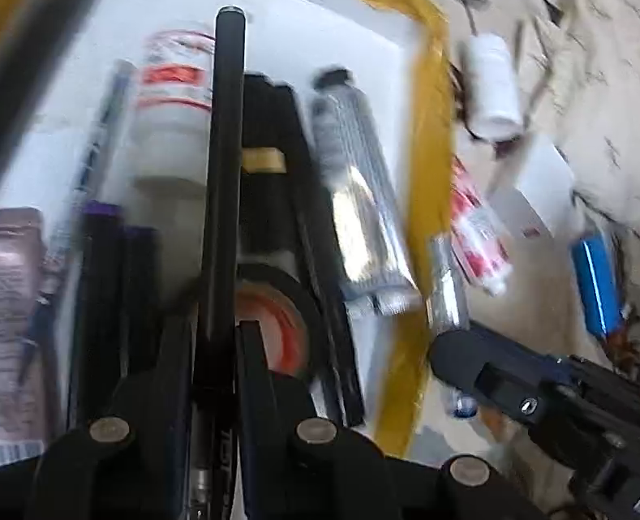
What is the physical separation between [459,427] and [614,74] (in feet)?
0.86

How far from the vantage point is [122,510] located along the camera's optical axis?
66mm

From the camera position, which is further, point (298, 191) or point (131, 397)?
point (298, 191)

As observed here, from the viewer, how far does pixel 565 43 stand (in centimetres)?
31.6

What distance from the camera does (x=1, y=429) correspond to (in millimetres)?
132

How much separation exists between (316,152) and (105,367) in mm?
119

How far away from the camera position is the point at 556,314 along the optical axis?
0.974 feet

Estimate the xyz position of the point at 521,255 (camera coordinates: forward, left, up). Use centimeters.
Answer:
(28.8, -12.3, 0.0)

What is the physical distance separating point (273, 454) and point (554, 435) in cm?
9.8

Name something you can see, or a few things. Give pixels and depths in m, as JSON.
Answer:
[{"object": "white bottle", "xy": [171, 109], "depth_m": 0.154}, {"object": "gold-rimmed white tray", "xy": [431, 75], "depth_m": 0.224}, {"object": "long black pen", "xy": [222, 174], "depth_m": 0.127}]

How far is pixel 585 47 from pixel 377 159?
0.23m

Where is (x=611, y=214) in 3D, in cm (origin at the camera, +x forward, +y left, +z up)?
(33.9, -22.8, 2.7)

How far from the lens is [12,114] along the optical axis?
0.465 feet

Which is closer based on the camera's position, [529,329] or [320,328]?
[320,328]

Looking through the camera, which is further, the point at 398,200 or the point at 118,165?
the point at 398,200

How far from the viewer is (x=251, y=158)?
0.18 metres

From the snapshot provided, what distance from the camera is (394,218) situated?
7.98 inches

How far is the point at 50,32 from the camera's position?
151mm
